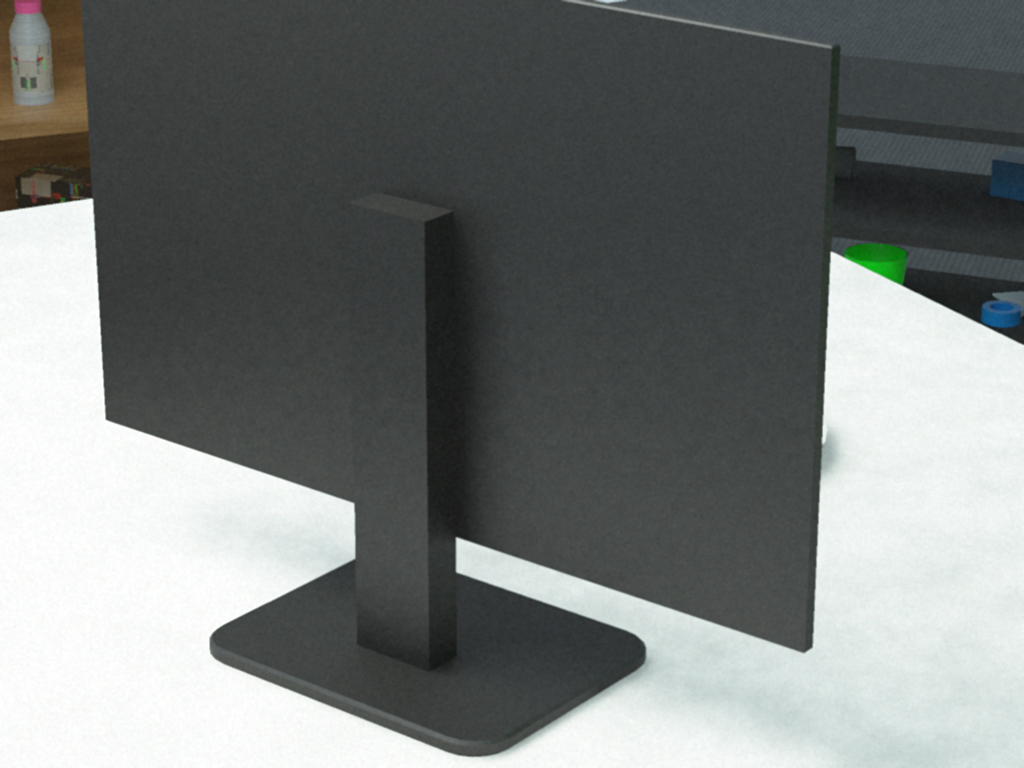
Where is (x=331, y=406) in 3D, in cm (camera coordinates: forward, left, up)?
(157.1, 10.5, -1.3)

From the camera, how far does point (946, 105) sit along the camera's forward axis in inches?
134.90

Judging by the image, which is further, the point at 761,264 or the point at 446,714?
the point at 446,714

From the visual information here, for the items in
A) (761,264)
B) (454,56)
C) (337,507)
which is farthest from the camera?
(337,507)

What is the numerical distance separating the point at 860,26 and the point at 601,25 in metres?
5.696

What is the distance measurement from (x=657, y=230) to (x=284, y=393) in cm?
30.8

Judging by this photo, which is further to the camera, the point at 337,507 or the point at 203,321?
the point at 337,507

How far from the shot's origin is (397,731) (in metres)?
1.495

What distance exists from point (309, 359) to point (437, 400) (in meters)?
0.113

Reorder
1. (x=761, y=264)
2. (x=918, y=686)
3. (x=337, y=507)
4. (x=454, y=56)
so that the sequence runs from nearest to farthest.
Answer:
(x=761, y=264), (x=454, y=56), (x=918, y=686), (x=337, y=507)

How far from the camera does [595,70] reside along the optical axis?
1379 mm

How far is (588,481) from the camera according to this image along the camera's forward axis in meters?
1.462

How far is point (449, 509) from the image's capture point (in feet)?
5.002

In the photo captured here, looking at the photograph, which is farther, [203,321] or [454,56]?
[203,321]

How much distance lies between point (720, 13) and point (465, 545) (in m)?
5.491

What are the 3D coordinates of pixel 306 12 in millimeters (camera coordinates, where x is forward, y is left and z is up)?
(1494, 114, 206)

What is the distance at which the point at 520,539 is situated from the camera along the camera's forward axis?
59.32 inches

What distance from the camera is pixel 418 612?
153.6cm

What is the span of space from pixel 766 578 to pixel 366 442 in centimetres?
25.5

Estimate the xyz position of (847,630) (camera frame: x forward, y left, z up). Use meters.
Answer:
(1.617, -0.201, -0.148)

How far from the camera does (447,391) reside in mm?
1498

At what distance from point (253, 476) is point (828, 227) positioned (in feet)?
2.056

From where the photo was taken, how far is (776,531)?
1391mm
